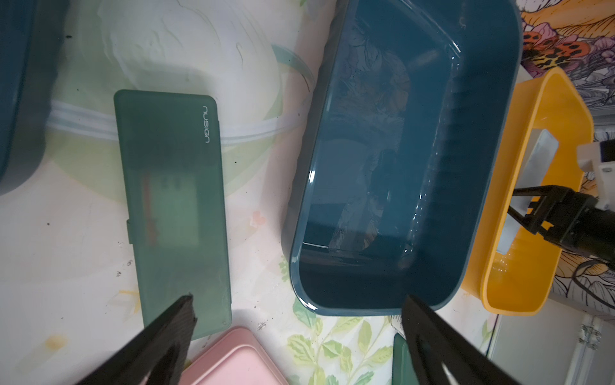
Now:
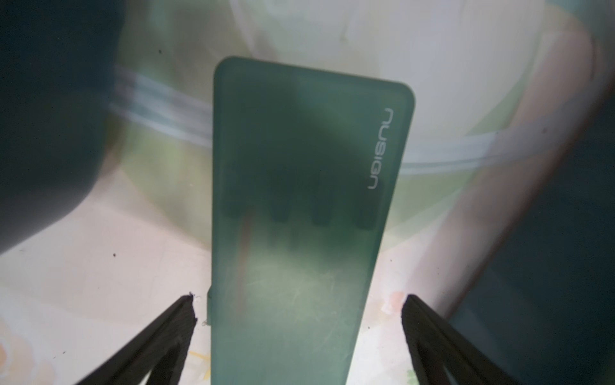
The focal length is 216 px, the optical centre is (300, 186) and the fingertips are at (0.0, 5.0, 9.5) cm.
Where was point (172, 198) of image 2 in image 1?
[92, 175]
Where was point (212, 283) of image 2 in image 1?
[130, 215]
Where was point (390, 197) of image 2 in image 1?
[219, 146]
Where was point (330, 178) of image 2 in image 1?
[186, 140]
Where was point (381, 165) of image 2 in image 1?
[209, 131]
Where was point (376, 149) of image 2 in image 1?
[204, 124]
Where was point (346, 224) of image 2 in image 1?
[201, 164]
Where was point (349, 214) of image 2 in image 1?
[202, 159]
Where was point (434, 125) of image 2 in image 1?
[245, 117]
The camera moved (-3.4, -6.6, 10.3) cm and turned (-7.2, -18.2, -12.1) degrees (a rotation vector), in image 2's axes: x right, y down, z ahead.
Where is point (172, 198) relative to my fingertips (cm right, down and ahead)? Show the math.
Match in image 1: (92, 175)
Lens distortion: small
Corrected for the turn = (92, 175) rotated by (7.2, 18.2, 12.1) degrees = (200, 123)
Disparity in y = 123 - 198 = -75 px
Pixels from centre = 123 - 186 = -63 px
Depth = (focal length · move down - pixels from centre · move ahead) / disparity = (216 · (-6.6) - (-63) · 10.3) / (-75) = (-1425.6 - (-648.9)) / (-75) = -776.7 / (-75) = 10.4 cm
Right of the camera = (x - centre x) · depth / focal length = (172 - 300) · 10.4 / 216 = -6.2 cm
Down from the camera = (y - centre y) · depth / focal length = (198 - 186) · 10.4 / 216 = 0.6 cm
From the fingertips = (right, down, depth) - fingertips = (-6.2, 0.6, 10.4) - (0.0, 5.0, 9.5) = (-6.2, -4.4, 0.9) cm
Between the fingers? no
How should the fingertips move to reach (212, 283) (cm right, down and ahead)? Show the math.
Match in image 1: (130, 215)
Lens distortion: small
Corrected for the turn = (130, 215) rotated by (7.2, 18.2, 12.1) degrees = (222, 161)
Disparity in y = 161 - 283 = -122 px
Pixels from centre = 161 - 186 = -25 px
Depth = (focal length · move down - pixels from centre · move ahead) / disparity = (216 · (-6.6) - (-25) · 10.3) / (-122) = (-1425.6 - (-257.5)) / (-122) = -1168.1 / (-122) = 9.6 cm
Right of the camera ≈ -3.9 cm
Down from the camera ≈ 4.0 cm
From the fingertips = (right, down, depth) - fingertips = (-3.9, 4.0, 9.6) - (0.0, 5.0, 9.5) = (-3.9, -1.0, 0.1) cm
Between the fingers? maybe
